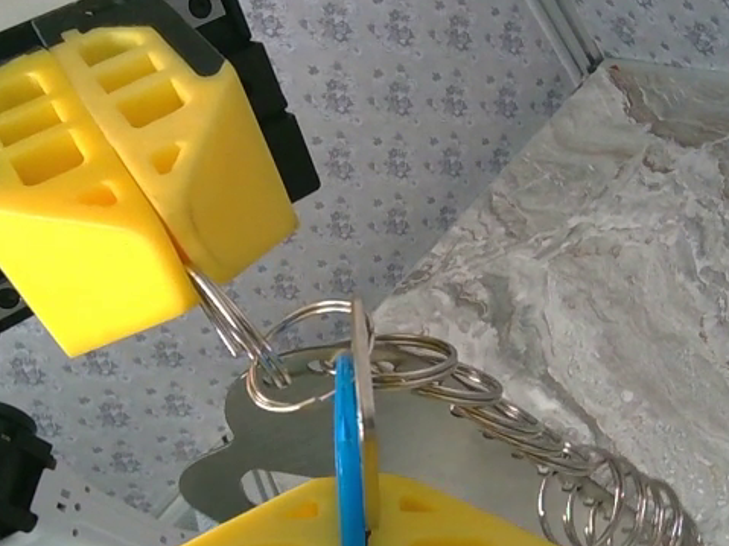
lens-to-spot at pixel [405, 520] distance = 7.5 centimetres
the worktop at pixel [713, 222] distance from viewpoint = 57.8 centimetres
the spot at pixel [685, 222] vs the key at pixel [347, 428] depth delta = 54.7 centimetres
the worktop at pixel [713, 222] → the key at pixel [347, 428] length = 62.9 centimetres
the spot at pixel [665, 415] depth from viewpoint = 50.4 centimetres
